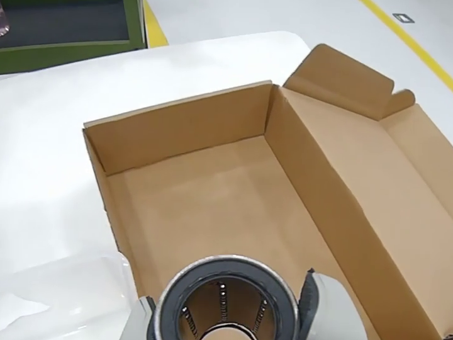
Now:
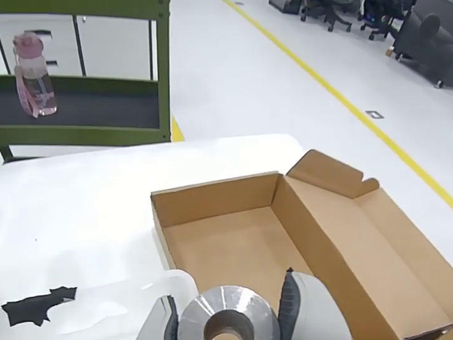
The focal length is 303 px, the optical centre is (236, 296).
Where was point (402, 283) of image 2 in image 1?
[444, 243]
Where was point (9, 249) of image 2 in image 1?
out of view
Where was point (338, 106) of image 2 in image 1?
[359, 8]
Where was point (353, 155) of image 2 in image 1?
[375, 69]
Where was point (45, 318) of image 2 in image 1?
out of view
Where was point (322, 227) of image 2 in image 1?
[333, 165]
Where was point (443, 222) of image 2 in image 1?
out of view
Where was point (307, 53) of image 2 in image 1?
out of view
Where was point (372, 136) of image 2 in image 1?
[398, 46]
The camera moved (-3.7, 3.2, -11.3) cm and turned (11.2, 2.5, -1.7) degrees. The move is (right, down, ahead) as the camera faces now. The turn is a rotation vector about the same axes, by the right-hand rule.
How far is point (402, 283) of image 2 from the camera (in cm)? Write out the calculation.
In image 1: (444, 243)
Lens distortion: too large to triangulate
Depth ≈ 44.2 cm
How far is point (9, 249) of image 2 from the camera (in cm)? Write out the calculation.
In image 1: out of view, so can't triangulate
Depth ≈ 42.8 cm
